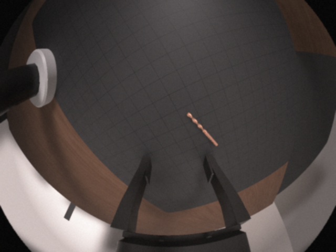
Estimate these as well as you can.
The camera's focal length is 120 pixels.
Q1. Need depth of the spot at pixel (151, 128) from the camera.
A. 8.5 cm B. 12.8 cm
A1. B

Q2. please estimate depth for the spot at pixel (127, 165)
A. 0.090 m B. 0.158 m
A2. B

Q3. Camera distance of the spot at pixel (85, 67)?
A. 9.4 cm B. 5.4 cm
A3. A

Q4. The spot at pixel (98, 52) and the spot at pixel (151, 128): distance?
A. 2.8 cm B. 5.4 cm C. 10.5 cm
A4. C

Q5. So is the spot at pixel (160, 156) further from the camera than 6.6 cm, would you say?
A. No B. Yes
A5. B

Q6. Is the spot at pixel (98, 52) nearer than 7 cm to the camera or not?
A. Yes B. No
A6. B

